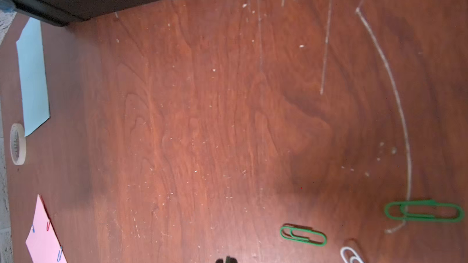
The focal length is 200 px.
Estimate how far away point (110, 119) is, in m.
0.245
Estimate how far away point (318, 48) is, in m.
0.118
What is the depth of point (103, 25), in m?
0.246
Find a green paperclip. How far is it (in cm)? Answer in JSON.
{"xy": [421, 217], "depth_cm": 9.6}
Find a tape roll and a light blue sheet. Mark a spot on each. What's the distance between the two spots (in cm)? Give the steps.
Tape roll: pixel (17, 147), depth ≈ 47.8 cm
Light blue sheet: pixel (29, 43), depth ≈ 40.1 cm
Difference in the image plane ≈ 22.2 cm
Depth difference = 47.8 − 40.1 = 7.7 cm
Straight-line distance = √(difference in the image plane² + depth difference²) = √(22.2² + 7.7²) = 23.5 cm
